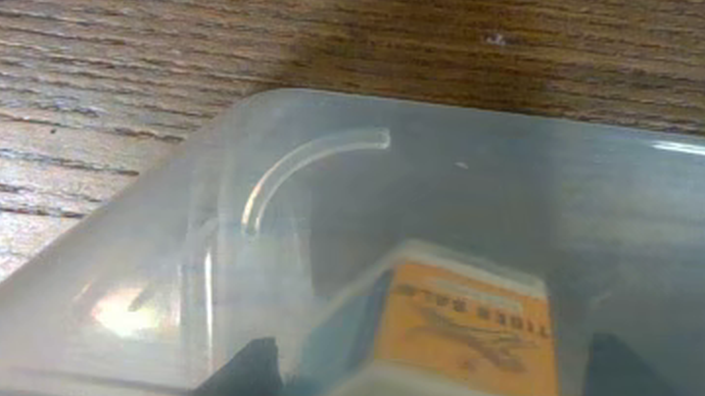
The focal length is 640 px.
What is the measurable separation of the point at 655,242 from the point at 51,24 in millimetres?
103

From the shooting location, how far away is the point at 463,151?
0.100 m

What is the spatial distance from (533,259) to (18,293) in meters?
0.097

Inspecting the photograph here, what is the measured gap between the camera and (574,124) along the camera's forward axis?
9.5 centimetres

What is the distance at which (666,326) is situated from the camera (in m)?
0.105

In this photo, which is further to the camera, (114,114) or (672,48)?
(114,114)

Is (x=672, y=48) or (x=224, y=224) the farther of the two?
(x=224, y=224)

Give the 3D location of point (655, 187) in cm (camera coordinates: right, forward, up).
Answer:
(4.8, 9.6, 0.2)

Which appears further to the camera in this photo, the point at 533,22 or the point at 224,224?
the point at 224,224

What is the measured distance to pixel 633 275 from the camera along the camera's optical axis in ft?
0.337

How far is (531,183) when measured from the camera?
100 mm

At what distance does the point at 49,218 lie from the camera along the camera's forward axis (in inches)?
4.81

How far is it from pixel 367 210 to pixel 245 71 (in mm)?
30

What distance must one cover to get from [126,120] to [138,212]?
1.7 centimetres

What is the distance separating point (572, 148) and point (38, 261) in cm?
9.9

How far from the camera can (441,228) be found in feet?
0.348

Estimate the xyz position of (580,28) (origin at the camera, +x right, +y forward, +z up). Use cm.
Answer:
(3.4, 8.9, 2.5)

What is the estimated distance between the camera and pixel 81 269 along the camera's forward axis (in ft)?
0.413

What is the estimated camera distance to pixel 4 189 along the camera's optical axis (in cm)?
12.1

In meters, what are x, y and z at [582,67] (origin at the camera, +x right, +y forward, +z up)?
(0.035, 0.092, 0.020)
